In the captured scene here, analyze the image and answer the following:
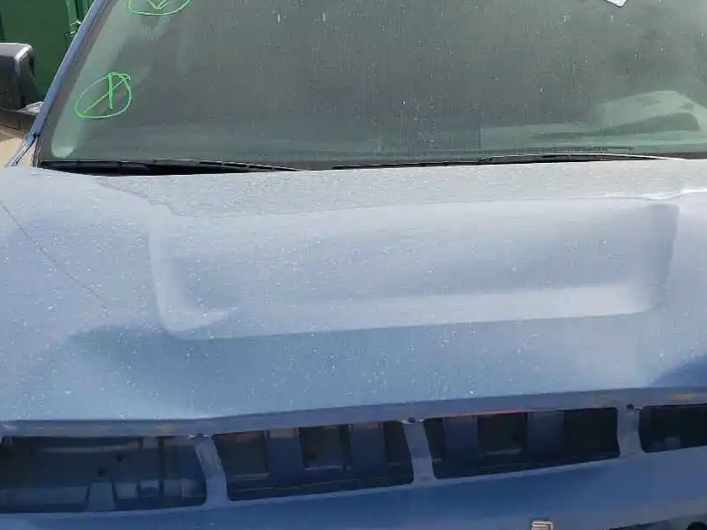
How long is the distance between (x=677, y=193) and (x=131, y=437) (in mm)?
1046

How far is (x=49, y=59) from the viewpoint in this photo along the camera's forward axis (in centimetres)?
1065

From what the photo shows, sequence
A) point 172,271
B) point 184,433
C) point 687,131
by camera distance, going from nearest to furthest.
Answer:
point 184,433 → point 172,271 → point 687,131

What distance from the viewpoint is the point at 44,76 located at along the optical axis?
10.8m

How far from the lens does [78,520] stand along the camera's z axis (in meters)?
1.55

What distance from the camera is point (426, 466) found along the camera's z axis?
1.56 meters

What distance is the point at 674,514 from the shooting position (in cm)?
155

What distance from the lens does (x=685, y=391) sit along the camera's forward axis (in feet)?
5.00

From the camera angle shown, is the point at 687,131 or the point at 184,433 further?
the point at 687,131

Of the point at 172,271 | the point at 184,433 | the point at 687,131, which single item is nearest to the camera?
the point at 184,433

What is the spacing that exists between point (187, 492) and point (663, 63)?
158 cm

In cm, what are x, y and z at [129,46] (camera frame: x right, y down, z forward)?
(-56, -54, 283)

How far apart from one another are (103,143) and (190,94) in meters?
0.24

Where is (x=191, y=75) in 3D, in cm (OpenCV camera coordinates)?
(-38, -45, 268)

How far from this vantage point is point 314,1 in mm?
2766

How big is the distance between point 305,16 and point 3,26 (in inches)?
338

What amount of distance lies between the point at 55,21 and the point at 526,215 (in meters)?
9.34

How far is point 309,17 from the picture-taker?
2.73 metres

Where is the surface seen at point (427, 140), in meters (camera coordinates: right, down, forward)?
(0.16, -0.27, 2.45)

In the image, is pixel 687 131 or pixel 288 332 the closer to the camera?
pixel 288 332

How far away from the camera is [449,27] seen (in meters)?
2.65

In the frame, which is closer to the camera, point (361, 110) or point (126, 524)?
point (126, 524)

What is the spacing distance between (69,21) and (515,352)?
9690mm
